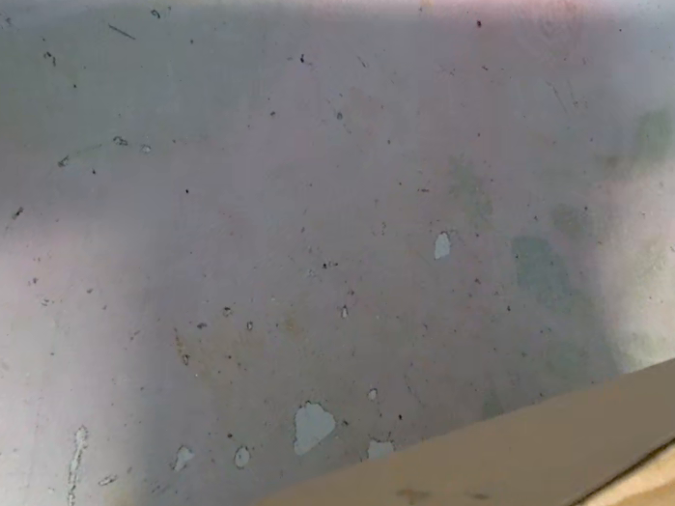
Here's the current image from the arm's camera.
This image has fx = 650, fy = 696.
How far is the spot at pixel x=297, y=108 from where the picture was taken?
27.7 cm.
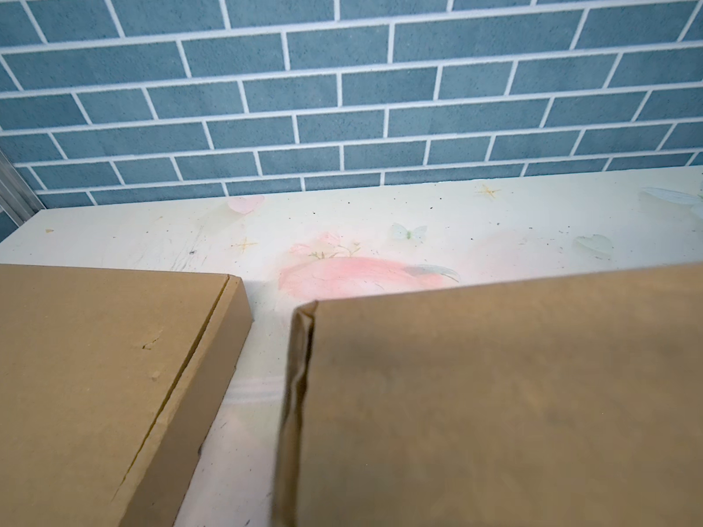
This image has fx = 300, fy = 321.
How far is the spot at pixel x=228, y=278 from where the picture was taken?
22.9 cm.
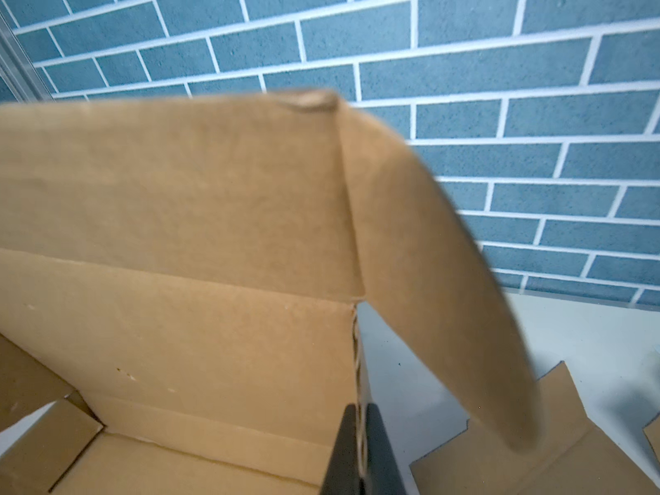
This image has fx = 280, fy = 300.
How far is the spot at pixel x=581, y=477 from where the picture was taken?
18.2 cm.
